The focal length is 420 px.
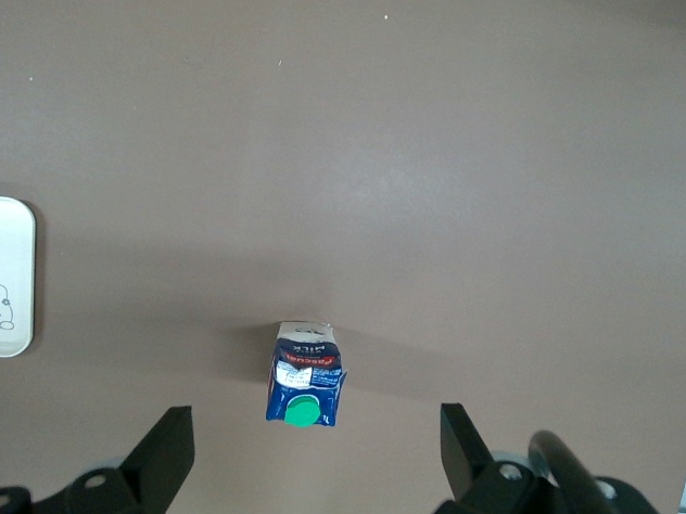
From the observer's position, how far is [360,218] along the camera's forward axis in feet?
1.962

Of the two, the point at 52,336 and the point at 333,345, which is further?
the point at 52,336

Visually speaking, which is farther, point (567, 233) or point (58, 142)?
point (567, 233)

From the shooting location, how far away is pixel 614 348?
2.103 ft

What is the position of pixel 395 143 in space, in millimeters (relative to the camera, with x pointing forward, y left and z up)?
(590, -74, 159)

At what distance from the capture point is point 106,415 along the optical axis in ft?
1.991

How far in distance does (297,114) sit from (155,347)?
0.387 meters

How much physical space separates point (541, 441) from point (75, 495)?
2.042 feet

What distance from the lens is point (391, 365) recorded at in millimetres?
623

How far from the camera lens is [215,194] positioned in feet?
1.913

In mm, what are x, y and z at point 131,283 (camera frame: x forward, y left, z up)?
(589, 297, -37)

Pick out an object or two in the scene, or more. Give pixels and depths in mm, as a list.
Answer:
- milk (305, 375): 410 mm

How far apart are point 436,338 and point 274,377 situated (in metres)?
0.294

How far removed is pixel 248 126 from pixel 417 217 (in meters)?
0.268

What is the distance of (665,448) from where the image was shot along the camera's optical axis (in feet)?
2.178

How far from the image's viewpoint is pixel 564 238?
0.618 meters

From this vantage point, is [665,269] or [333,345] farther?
[665,269]

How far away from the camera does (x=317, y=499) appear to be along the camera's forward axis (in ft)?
2.097
